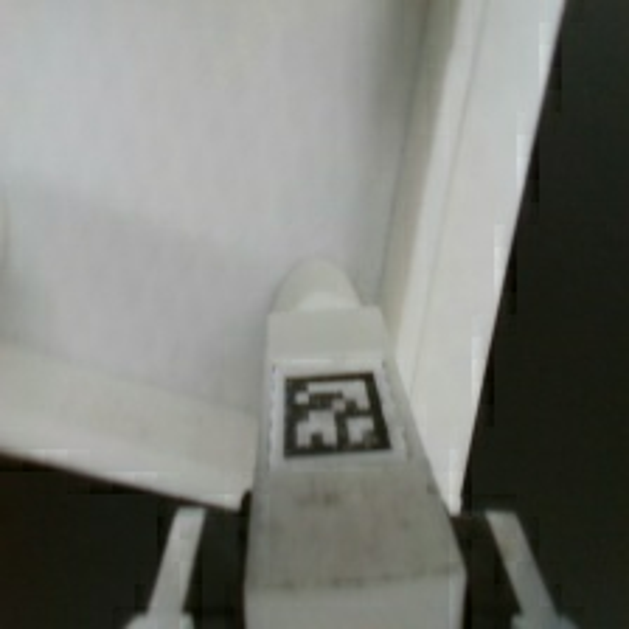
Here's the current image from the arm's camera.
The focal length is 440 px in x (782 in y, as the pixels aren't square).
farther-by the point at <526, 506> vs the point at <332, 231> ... 1.1in
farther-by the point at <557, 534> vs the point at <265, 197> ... 1.4in
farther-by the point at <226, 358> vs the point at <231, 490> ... 0.9in
